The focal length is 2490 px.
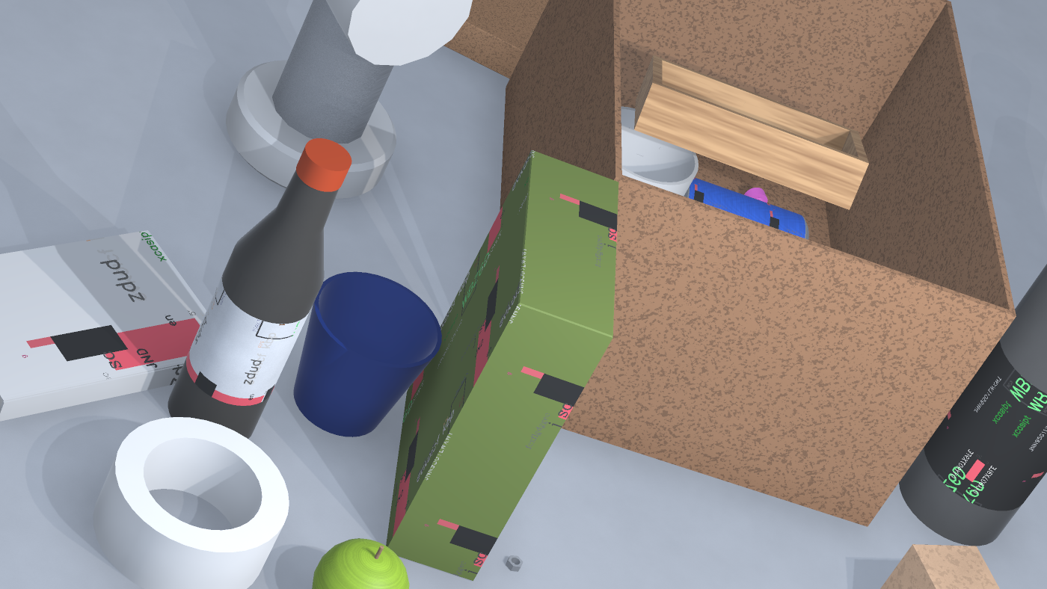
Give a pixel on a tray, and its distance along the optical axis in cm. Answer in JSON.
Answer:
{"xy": [750, 134], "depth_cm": 184.7}

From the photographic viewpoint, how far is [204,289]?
68.47 inches

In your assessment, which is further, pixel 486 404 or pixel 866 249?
pixel 866 249

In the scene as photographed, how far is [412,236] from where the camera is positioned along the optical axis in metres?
1.88

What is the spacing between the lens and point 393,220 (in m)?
1.88

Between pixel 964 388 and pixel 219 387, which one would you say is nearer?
pixel 219 387

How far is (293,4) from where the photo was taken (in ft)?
6.71

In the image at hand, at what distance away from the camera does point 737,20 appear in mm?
2027

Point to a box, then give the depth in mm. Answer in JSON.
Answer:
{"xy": [506, 365], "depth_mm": 1514}

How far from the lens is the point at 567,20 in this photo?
193.3cm

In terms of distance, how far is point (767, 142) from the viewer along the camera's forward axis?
184.8 cm

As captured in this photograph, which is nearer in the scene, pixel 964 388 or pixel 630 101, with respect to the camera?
pixel 964 388

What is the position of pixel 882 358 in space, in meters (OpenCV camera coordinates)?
(0.250, 0.045, 1.733)

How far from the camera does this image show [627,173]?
1.85 meters

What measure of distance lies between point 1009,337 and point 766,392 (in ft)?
0.60

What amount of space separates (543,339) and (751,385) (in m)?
0.29

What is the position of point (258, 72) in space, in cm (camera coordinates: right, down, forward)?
(-20.2, -16.9, 189.4)

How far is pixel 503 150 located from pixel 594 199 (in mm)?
419

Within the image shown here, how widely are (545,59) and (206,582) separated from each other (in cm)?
61.6
